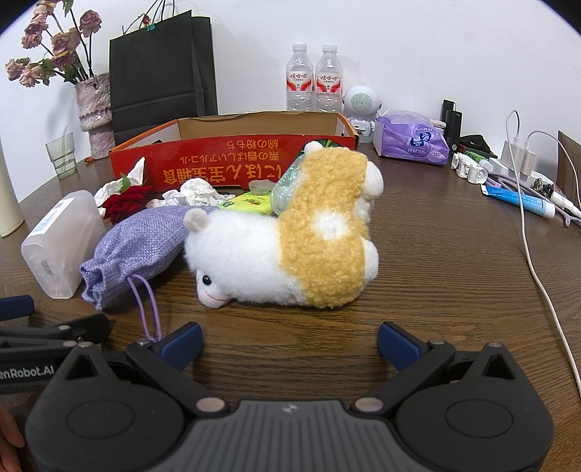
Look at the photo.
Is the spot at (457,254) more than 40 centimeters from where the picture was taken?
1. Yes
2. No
2. No
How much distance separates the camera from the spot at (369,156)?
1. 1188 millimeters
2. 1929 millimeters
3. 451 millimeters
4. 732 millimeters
3. 451 millimeters
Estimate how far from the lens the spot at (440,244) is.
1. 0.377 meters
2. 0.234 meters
2. 0.234 meters
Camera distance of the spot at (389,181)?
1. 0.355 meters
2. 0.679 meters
1. 0.355 meters
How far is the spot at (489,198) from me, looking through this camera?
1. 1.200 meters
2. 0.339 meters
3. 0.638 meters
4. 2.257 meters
2. 0.339 meters
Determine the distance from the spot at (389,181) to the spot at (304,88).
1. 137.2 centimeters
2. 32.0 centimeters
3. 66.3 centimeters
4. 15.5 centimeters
2. 32.0 centimeters
